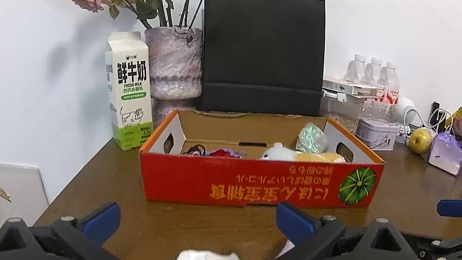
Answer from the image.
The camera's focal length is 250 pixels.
is the milk carton near column 130, row 96 thinner than 51 millimeters across
Reply YES or NO.
Answer:
NO
Which is closer: the red cardboard box near column 261, row 184, the shiny green wad near column 311, row 138?
Answer:
the red cardboard box
The milk carton near column 130, row 96 is how far from the camera?
Answer:
about 447 millimeters
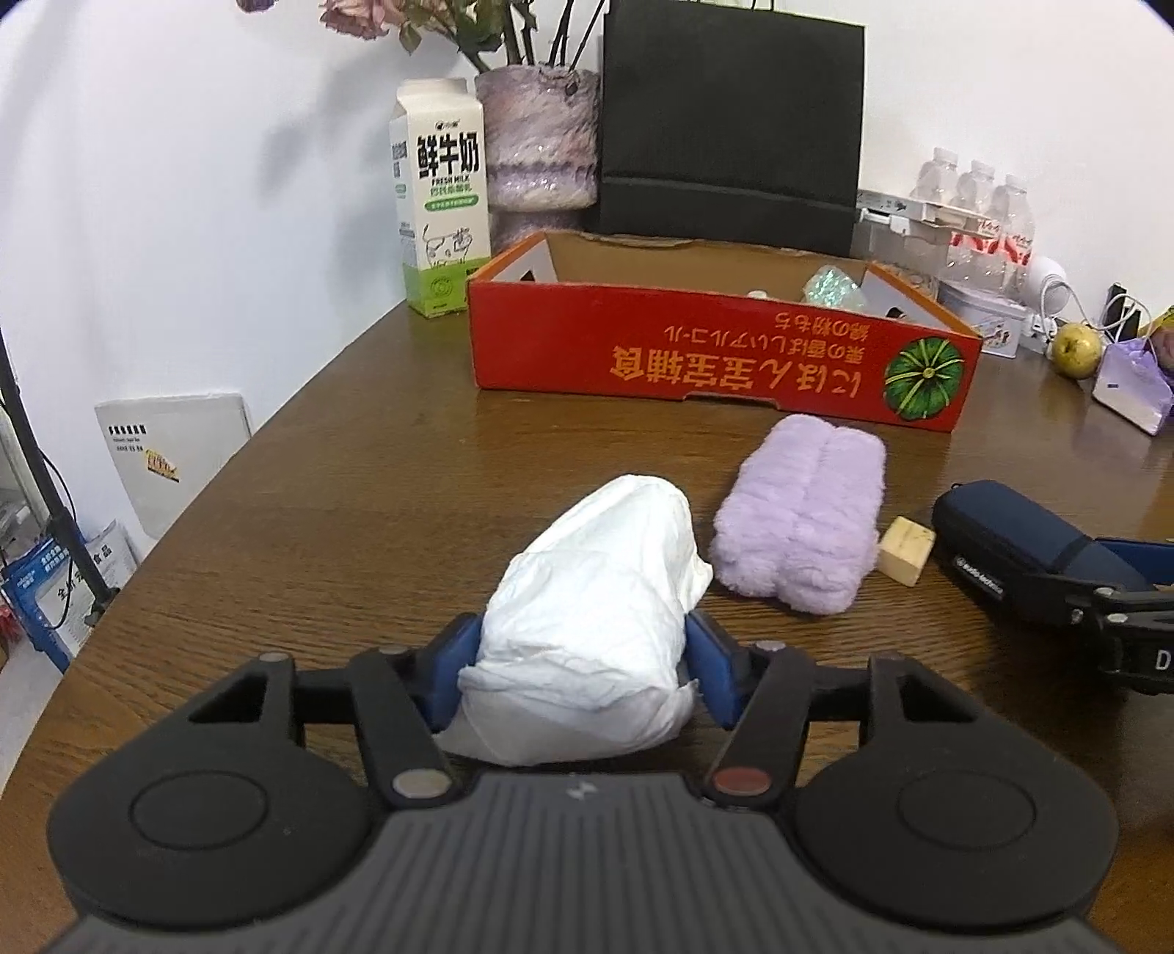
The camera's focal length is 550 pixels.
Which is closer: the brown table near column 352, row 470, the small wooden block near column 908, row 551?
Answer:
the small wooden block
The folded purple towel near column 803, row 514 is how far from the camera?
Answer:
about 173 millimeters
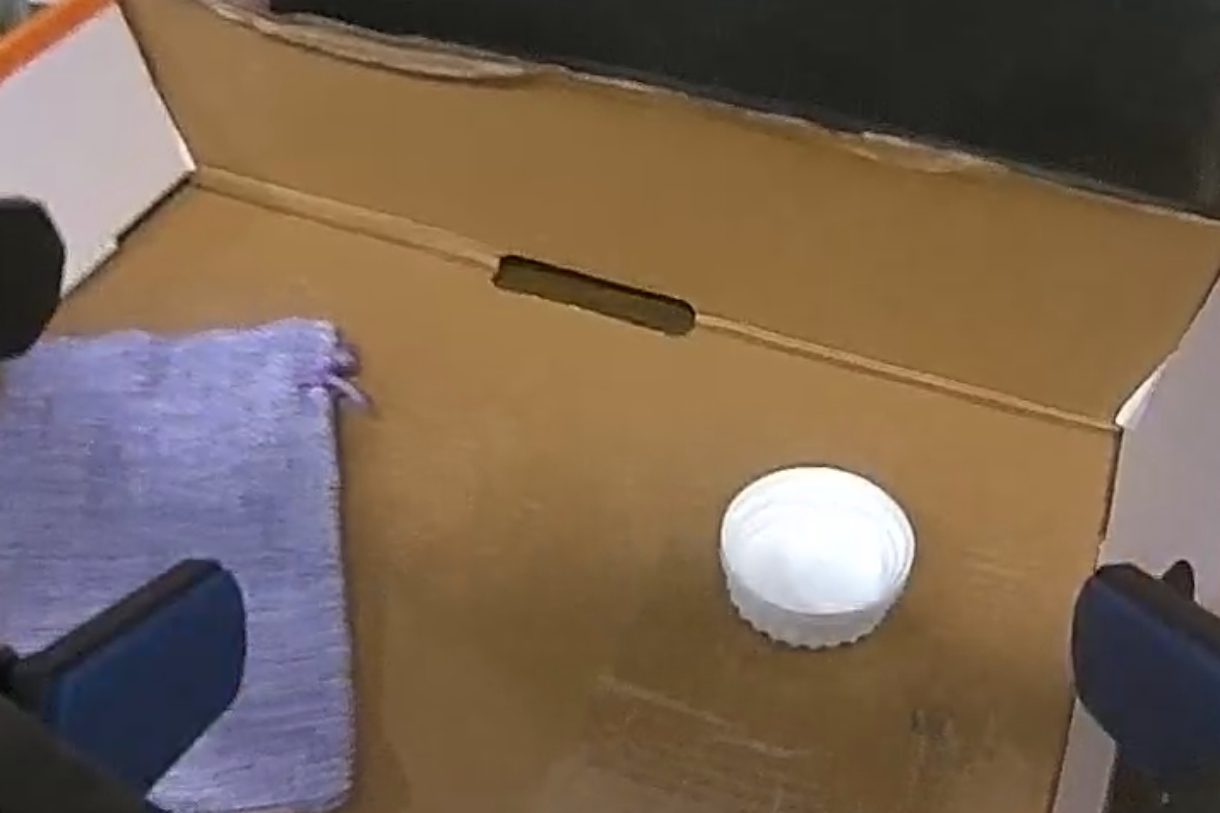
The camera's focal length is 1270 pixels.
The white cap near column 817, row 557 is how far from the camera?
Answer:
about 263 millimeters
